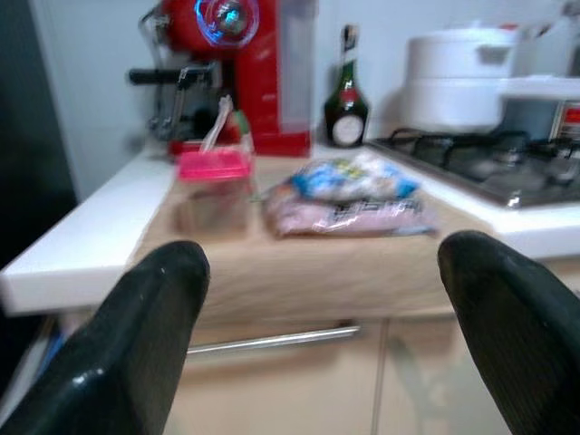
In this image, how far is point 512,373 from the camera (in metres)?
0.071

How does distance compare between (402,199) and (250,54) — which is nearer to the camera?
(402,199)

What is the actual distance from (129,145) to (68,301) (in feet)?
1.939

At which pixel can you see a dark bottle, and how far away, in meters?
[345,96], 0.746 meters

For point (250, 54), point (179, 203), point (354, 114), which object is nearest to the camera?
point (179, 203)

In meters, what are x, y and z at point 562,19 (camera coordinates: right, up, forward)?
(0.620, 0.451, 0.828)

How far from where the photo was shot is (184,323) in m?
0.084

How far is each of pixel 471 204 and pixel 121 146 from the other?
719mm

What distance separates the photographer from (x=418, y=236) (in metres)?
0.345

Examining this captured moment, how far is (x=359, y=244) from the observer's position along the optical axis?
334 mm

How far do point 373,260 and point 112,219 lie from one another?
0.264 metres

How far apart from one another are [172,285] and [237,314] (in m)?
0.272

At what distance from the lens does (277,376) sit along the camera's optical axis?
395mm

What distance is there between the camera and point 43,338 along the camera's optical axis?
318 mm

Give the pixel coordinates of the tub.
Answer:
[213,186]

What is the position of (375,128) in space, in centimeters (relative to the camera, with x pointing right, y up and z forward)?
(20.3, 21.3, 87.6)

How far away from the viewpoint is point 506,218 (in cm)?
39.9

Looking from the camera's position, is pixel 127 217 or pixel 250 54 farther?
pixel 250 54

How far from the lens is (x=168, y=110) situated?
66.9 centimetres
